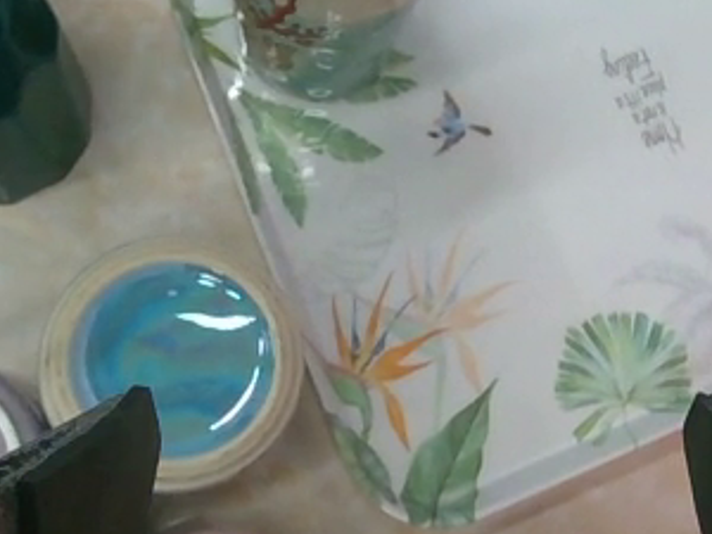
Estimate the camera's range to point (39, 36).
0.348 metres.
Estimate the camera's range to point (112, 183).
0.432 metres.
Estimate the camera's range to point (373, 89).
0.455 metres.
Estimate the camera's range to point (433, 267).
0.438 metres.
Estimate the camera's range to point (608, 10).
0.483 metres.
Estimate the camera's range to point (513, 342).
0.435 metres.
